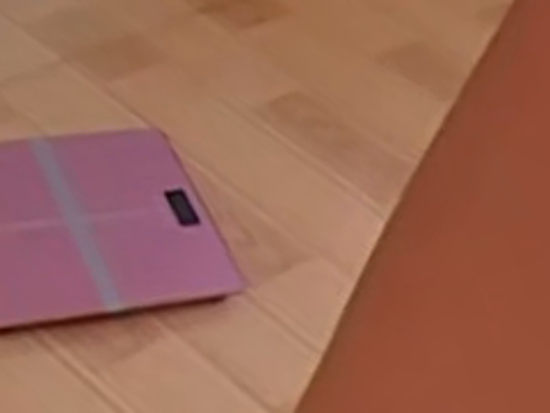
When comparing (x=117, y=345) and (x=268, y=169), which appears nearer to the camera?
(x=117, y=345)

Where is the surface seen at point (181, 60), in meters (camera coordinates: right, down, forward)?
(-0.103, -0.161, 1.612)

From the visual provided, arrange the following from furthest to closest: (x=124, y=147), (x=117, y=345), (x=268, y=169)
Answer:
(x=268, y=169), (x=124, y=147), (x=117, y=345)

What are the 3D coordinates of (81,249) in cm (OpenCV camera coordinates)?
(-18.1, 4.0, 135.2)

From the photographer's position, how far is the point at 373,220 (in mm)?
1658

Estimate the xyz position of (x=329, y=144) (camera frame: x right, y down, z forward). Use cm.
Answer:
(6.0, -6.8, 161.5)

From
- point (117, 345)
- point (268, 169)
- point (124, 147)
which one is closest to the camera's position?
point (117, 345)

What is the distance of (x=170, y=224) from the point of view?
1.389 m

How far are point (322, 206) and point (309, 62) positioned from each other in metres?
0.162

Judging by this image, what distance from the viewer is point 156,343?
1.260 metres

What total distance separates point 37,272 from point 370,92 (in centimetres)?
46.7

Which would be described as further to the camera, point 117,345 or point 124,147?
point 124,147

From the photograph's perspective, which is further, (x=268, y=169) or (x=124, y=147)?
(x=268, y=169)

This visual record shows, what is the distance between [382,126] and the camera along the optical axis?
163.6cm

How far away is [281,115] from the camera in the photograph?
5.194 ft

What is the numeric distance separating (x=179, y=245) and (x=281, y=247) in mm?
108

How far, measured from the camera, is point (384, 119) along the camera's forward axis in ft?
5.354

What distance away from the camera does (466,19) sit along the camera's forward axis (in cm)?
173.5

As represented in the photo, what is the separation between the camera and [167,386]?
124.2 cm

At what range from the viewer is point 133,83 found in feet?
5.181

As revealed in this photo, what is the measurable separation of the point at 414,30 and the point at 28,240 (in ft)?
1.938

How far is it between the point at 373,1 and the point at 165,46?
0.883 ft

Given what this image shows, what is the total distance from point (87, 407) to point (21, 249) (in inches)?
7.55
